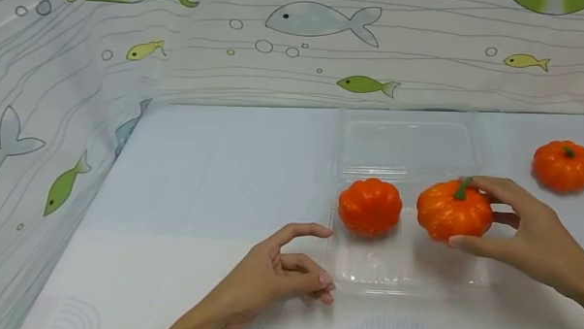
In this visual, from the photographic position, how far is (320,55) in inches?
27.38

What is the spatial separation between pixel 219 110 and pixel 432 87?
1.191ft

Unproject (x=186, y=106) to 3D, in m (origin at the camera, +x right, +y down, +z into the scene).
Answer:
(-0.180, -0.114, 0.813)

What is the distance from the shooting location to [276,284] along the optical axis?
0.491 m

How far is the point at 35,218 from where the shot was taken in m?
0.593

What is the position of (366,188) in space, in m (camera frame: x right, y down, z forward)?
(0.092, 0.033, 0.559)

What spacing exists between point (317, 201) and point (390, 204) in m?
0.121

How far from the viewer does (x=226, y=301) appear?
477 millimetres

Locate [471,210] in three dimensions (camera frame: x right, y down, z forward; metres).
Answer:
(0.190, 0.055, 0.470)

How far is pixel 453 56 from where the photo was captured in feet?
2.148

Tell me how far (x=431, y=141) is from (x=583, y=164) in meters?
0.214

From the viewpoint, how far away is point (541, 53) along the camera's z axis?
0.624m

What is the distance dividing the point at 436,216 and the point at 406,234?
4.97 inches

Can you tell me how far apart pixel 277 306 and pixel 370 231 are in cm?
14.4

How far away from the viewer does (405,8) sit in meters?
0.607

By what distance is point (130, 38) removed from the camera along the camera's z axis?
25.91 inches

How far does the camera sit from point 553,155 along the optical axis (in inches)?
23.60
